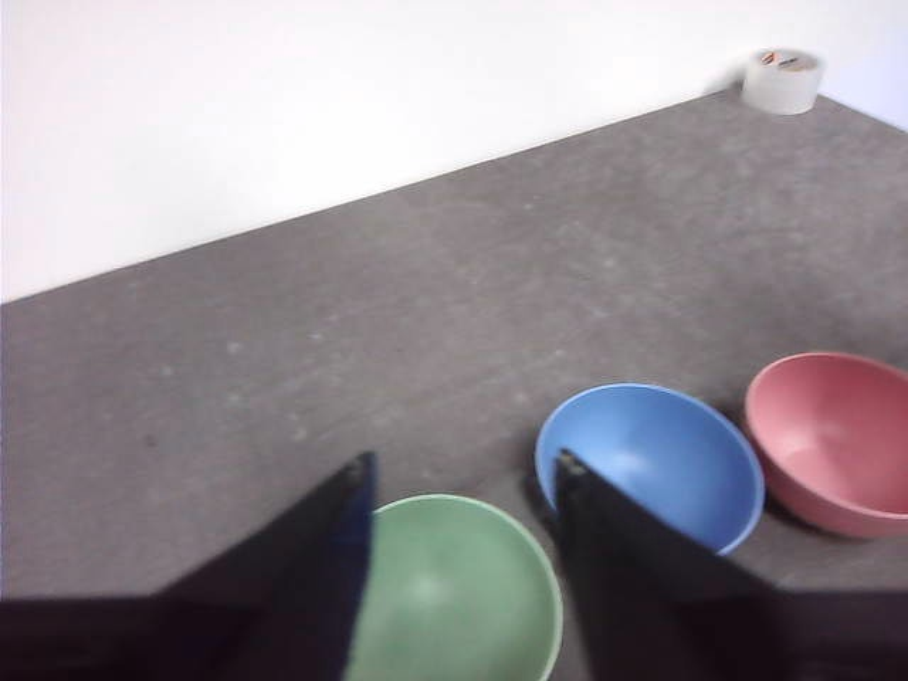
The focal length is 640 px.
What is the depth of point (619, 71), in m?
0.936
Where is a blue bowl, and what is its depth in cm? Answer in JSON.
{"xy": [650, 439], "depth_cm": 51.0}
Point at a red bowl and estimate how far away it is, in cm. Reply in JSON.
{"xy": [827, 412], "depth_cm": 53.6}
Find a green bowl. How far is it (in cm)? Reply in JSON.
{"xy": [461, 602], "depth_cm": 43.7}
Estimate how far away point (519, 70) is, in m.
0.855
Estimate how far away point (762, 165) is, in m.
0.880
